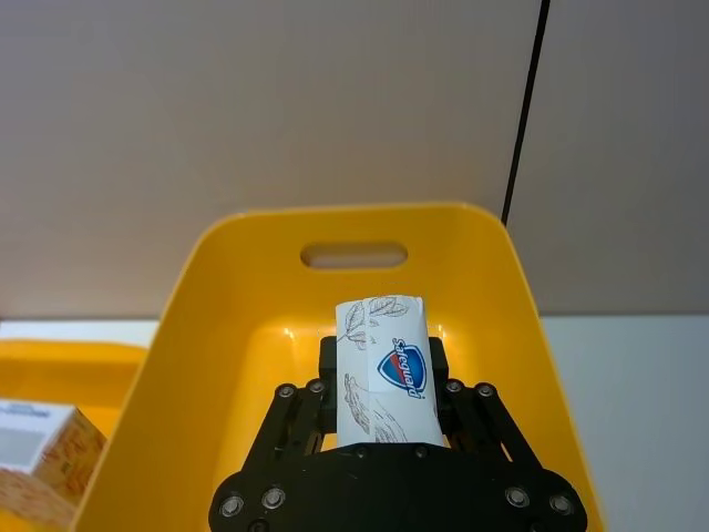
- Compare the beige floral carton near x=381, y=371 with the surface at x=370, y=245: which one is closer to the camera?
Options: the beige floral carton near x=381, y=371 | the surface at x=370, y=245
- the beige floral carton near x=381, y=371
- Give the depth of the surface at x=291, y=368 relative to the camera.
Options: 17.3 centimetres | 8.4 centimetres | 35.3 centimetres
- 35.3 centimetres
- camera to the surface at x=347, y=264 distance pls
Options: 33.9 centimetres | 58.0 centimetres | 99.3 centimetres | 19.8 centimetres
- 33.9 centimetres
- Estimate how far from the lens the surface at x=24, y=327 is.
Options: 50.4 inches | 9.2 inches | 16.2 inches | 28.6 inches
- 16.2 inches
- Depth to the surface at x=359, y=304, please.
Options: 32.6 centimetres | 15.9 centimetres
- 15.9 centimetres
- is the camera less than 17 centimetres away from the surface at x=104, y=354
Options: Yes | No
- No
